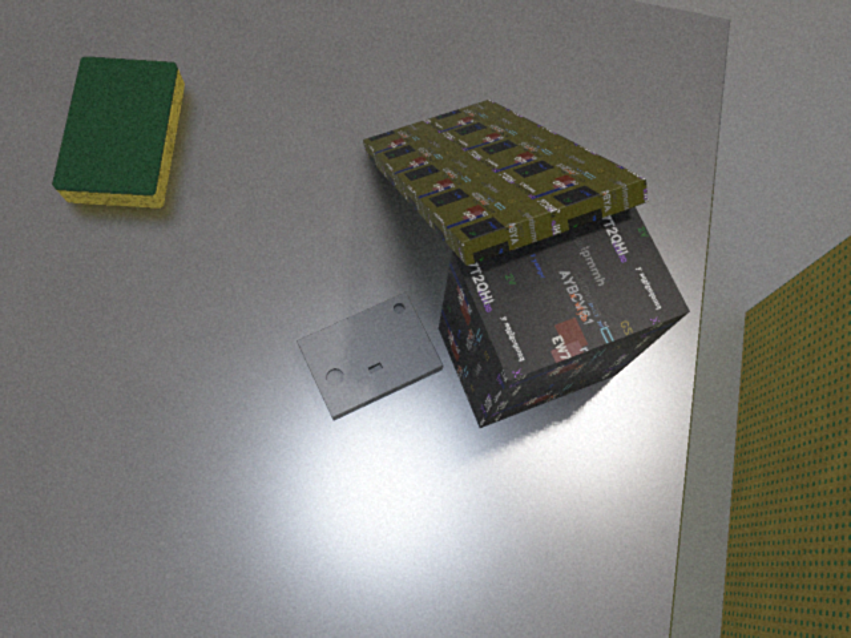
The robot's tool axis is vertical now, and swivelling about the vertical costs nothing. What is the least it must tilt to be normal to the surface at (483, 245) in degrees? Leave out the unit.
47
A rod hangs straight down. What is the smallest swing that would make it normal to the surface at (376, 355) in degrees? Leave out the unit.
1
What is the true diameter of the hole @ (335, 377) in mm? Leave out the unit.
12
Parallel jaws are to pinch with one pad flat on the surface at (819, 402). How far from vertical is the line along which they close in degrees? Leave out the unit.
90
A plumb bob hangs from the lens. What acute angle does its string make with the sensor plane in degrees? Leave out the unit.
72
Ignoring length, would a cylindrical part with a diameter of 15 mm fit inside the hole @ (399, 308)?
No
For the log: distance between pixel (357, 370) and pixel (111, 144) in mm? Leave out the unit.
243
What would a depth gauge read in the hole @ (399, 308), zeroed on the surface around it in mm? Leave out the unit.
7
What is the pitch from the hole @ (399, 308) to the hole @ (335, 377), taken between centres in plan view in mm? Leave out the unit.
65
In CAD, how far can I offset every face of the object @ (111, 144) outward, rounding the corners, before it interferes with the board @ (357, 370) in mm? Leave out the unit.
148
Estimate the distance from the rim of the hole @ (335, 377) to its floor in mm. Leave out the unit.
4
